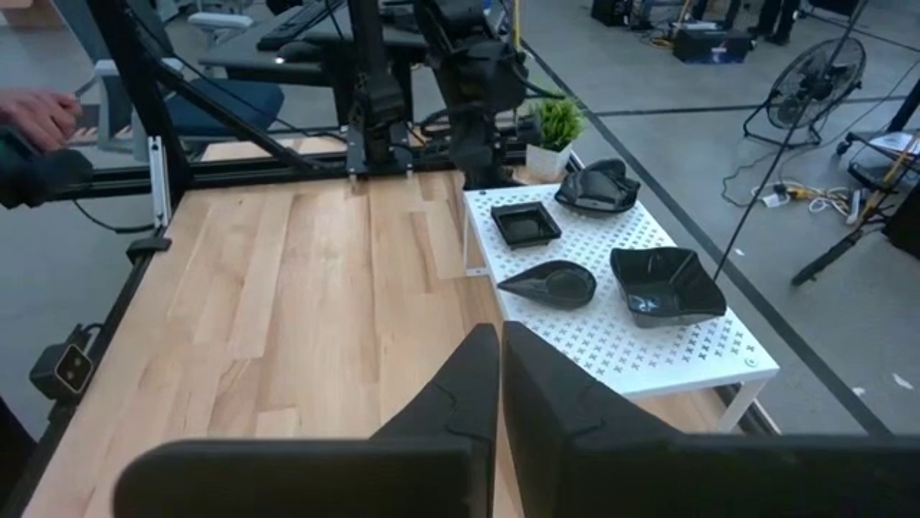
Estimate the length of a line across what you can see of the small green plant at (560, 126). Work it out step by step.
True span ≈ 8.2 cm
Endpoints: (554, 100), (565, 146)
Span in the image = sqrt((565 - 554)^2 + (146 - 100)^2) = 47 px
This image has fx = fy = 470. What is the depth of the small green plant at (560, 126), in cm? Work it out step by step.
Depth = focal length * true span / span in the image = 470 * 8.2 / 47 = 82.0 cm
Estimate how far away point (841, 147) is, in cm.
282.5
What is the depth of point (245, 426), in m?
0.500
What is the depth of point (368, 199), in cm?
83.0
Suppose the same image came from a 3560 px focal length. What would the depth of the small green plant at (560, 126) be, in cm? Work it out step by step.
Depth = focal length * true span / span in the image = 3560 * 8.2 / 47 = 621.1 cm
